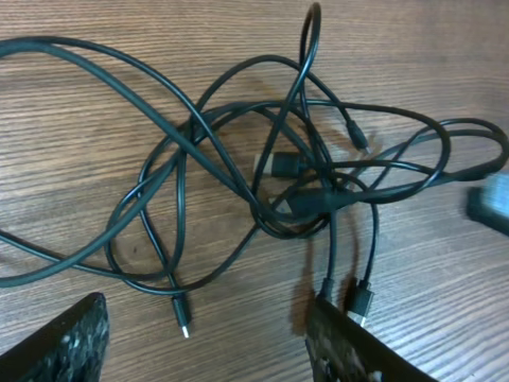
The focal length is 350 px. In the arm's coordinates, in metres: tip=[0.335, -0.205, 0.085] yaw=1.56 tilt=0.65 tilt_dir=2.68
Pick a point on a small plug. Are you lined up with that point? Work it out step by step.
Small plug: at (180, 302)
Going straight down, the gripper lands at: (155, 274)
Error right in the picture ≈ 0.014 m
Error up in the picture ≈ -0.016 m
Picture right, in the arm's axes = (cos(yaw), sin(yaw)) = (cos(1.56), sin(1.56)) = (0.011, 1.000)
Picture up, in the arm's axes = (-sin(yaw), cos(yaw)) = (-1.000, 0.011)
Move = error right · picture right + error up · picture up = 0.014 · (0.011, 1.000) + (-0.016) · (-1.000, 0.011) = (0.016, 0.014) m
Goal = tip + move = (0.335, -0.205) + (0.016, 0.014) = (0.351, -0.191) m
Distance to move = √(0.016² + 0.014²) = 0.021 m
Lined up (within 0.02 m)? 0.021 ≥ 0.02, so no
